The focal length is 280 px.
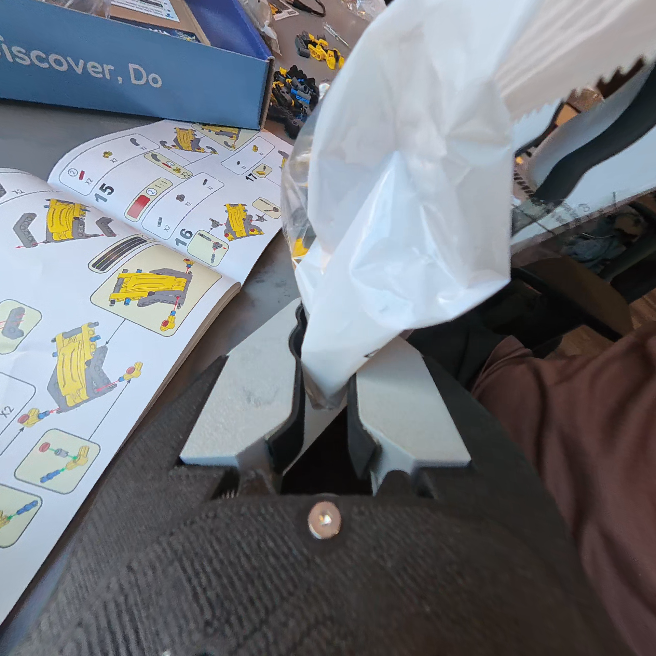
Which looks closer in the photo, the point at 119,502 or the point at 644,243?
the point at 119,502

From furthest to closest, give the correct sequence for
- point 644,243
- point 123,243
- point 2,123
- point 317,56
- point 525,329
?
point 644,243 > point 525,329 > point 317,56 > point 2,123 > point 123,243

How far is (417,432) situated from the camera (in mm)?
69

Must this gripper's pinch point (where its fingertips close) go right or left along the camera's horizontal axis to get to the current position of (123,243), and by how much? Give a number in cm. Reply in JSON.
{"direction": "left", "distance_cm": 10.6}

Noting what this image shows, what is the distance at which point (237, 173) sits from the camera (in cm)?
22.6

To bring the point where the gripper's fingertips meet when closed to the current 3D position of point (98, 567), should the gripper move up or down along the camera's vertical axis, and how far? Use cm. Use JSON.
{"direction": "down", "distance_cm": 5.6}

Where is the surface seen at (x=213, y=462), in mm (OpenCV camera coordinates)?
(-26, 31, 63)

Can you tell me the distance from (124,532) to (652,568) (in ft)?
0.903

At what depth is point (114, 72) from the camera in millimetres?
186

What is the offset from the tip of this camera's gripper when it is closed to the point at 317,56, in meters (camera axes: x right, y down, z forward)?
(-0.014, -0.376, 0.245)

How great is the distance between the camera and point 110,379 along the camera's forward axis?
119mm

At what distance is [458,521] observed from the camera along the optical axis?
0.163ft

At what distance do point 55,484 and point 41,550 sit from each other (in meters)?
0.021

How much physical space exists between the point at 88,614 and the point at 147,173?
0.722ft

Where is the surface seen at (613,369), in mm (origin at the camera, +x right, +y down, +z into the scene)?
(252, 37, 243)

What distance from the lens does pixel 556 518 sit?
0.054 m

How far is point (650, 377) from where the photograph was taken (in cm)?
22.0

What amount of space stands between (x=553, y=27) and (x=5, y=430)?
0.185 meters

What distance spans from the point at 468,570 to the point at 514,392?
0.296 m

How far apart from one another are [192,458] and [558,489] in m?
0.265

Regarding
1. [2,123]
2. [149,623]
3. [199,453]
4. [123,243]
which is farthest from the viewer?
[2,123]

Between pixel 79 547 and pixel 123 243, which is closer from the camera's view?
pixel 79 547

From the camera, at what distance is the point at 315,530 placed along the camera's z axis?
1.98 inches

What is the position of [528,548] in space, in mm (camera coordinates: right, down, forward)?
(36, 40, 50)

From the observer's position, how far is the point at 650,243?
780 mm

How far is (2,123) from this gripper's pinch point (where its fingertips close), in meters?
0.232

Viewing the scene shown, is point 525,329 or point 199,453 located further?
point 525,329
